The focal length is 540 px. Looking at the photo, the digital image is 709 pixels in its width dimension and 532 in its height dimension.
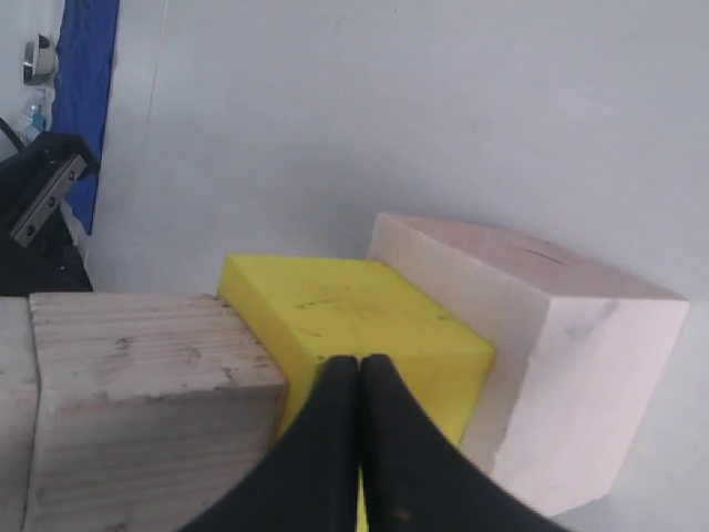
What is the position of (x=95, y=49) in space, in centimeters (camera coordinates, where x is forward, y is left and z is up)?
(112.6, 52.5, 39.7)

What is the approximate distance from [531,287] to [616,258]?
83 millimetres

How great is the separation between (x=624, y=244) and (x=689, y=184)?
0.101ft

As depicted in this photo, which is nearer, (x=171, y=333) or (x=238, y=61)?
(x=171, y=333)

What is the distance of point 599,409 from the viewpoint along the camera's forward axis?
181 millimetres

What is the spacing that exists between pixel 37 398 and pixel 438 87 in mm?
251

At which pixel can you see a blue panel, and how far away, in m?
(83, 100), 1.199 m

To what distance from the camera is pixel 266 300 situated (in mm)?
143

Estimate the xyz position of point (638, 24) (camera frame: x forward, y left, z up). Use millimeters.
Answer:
(214, -111, 85)

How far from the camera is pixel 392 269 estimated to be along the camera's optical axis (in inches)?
7.67

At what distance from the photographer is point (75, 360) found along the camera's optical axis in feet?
0.377

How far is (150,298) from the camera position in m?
0.149

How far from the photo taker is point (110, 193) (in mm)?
930

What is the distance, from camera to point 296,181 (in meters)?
0.420

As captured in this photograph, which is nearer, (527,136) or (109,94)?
(527,136)

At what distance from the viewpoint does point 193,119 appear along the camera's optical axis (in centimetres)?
62.0

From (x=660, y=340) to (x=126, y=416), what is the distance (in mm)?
172

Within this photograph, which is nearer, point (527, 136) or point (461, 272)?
point (461, 272)
